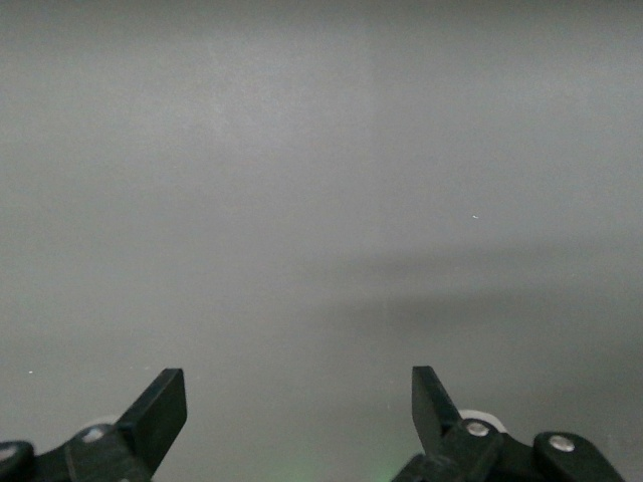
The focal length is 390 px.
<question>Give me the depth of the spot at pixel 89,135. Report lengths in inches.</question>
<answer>Maybe 21.3 in.</answer>
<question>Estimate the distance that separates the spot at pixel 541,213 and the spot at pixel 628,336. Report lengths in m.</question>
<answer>approx 0.247 m</answer>
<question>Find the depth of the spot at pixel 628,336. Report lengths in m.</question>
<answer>Its depth is about 0.594 m.</answer>
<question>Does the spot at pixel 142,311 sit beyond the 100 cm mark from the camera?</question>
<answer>no</answer>
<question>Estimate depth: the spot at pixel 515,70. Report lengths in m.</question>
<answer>About 0.519 m.</answer>
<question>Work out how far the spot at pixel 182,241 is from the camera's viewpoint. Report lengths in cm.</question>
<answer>57.1 cm.</answer>
